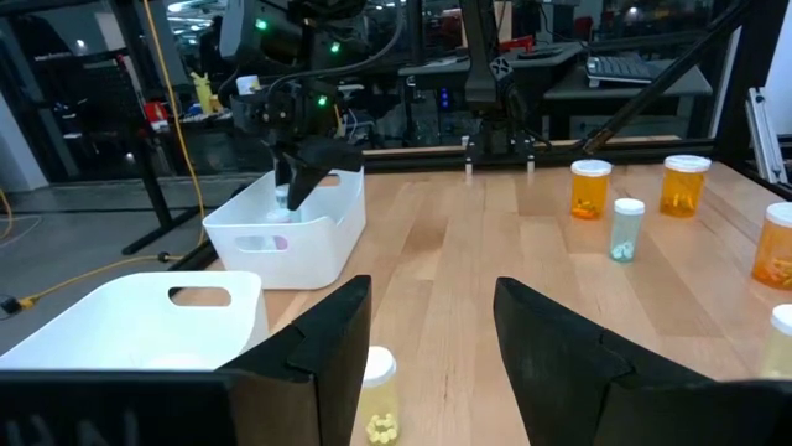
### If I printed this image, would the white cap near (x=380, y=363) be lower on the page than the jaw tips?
yes

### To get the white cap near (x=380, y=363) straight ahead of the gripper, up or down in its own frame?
down

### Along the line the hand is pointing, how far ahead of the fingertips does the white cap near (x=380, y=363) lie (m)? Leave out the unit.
0.105

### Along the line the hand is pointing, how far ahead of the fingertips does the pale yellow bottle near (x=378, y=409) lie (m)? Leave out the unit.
0.103

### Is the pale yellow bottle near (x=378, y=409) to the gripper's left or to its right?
left

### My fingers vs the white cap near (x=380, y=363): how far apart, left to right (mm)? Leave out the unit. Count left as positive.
22

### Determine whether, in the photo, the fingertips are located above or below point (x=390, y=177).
below

